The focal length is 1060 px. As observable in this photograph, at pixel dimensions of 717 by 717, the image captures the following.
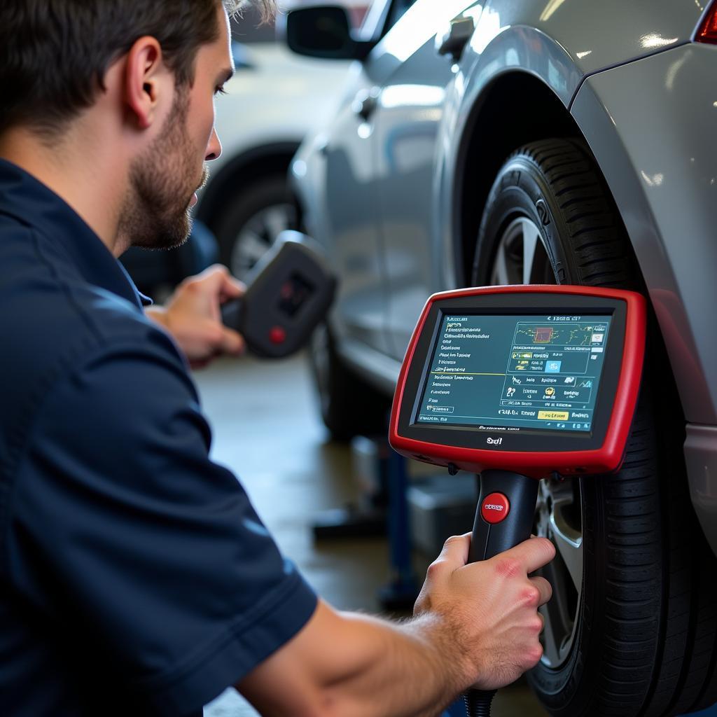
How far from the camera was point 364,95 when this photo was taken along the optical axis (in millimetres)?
2375

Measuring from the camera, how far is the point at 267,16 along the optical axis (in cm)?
136

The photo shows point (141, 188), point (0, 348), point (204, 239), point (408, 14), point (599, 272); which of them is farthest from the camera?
point (204, 239)

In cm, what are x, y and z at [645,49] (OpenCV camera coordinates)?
(30, -32, 109)

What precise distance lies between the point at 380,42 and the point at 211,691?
72.3 inches

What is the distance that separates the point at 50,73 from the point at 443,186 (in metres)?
0.83

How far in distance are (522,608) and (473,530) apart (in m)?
0.11

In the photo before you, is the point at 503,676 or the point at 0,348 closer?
the point at 0,348

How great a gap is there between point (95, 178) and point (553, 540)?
778 mm

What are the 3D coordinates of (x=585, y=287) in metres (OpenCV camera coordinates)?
(0.23, -0.07, 1.08)

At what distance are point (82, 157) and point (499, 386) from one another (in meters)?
0.48

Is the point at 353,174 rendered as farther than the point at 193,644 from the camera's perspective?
Yes

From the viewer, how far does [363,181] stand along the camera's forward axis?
2350mm

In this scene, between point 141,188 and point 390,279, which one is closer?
point 141,188

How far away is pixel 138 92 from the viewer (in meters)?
0.92

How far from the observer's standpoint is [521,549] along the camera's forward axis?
1081 millimetres

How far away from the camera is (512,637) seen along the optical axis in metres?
1.04

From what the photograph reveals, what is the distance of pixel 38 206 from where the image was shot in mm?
875

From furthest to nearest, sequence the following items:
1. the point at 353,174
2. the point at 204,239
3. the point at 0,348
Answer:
the point at 204,239
the point at 353,174
the point at 0,348

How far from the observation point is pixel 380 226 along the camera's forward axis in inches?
87.5

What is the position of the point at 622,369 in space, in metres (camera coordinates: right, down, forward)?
(0.25, 0.01, 1.01)

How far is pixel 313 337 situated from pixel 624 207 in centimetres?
269

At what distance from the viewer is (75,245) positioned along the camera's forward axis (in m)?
0.90
